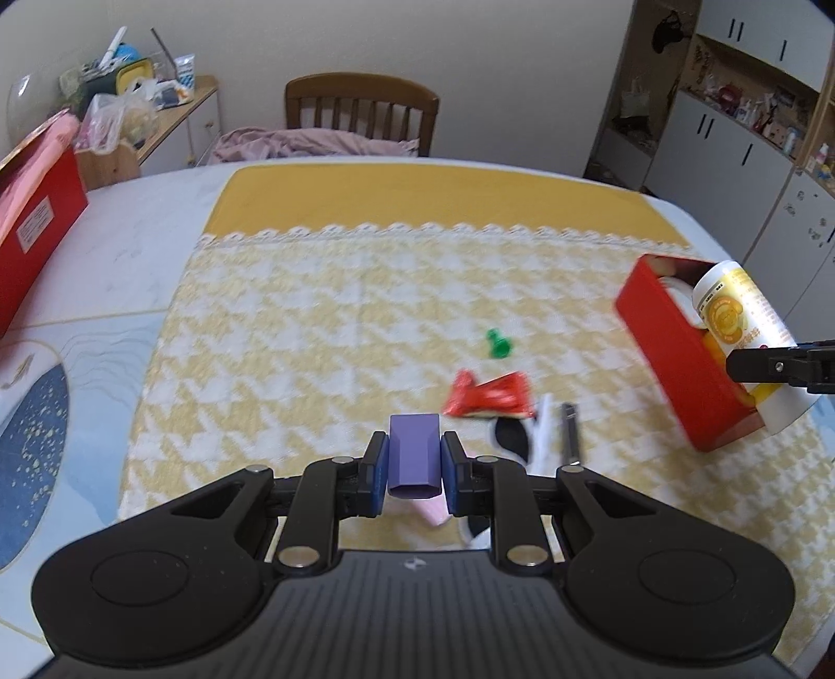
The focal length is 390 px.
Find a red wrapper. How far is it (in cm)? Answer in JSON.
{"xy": [488, 400], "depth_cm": 25.2}
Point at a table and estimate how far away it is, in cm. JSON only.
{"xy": [131, 251], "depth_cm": 34.7}
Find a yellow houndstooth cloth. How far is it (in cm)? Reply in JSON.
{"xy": [334, 324], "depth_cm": 30.4}
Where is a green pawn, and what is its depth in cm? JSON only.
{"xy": [499, 345], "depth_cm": 29.4}
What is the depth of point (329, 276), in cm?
33.8
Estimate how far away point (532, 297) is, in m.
0.35
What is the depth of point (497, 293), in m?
0.35
